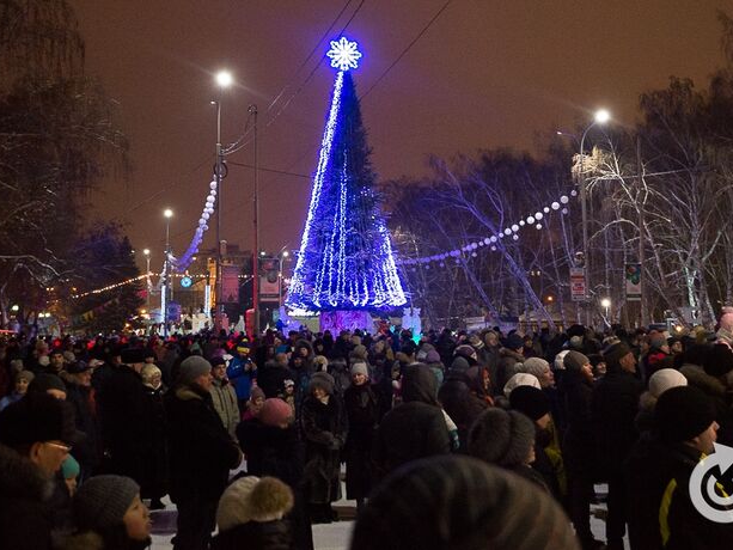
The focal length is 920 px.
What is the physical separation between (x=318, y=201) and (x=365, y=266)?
333cm

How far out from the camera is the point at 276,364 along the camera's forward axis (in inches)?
509

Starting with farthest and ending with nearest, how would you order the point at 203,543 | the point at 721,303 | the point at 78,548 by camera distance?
the point at 721,303 > the point at 203,543 > the point at 78,548

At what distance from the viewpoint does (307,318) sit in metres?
54.4

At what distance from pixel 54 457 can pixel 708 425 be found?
3039mm

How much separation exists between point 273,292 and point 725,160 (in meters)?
19.2

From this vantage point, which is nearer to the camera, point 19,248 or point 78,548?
point 78,548

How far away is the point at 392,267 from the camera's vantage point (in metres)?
39.1

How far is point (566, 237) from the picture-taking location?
4097 centimetres

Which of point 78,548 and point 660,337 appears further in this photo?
point 660,337

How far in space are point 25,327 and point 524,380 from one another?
2139 inches

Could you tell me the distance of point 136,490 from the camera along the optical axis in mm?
4109

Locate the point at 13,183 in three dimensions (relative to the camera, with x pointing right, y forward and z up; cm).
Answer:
(-690, 1801, 179)

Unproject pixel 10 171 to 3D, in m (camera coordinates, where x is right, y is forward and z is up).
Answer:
(-7.03, 18.18, 2.04)

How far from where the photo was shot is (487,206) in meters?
52.9

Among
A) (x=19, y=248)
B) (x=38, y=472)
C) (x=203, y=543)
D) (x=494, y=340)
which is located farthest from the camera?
(x=19, y=248)

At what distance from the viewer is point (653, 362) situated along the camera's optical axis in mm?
11154

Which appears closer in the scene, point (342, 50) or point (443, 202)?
point (342, 50)

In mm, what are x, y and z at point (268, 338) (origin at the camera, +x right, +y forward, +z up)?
(-2365, 22146, -1545)

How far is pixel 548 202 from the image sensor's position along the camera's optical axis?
154 ft

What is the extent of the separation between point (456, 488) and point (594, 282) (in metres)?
49.5

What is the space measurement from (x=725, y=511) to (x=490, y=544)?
3.16 meters

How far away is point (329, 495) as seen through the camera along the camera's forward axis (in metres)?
10.0
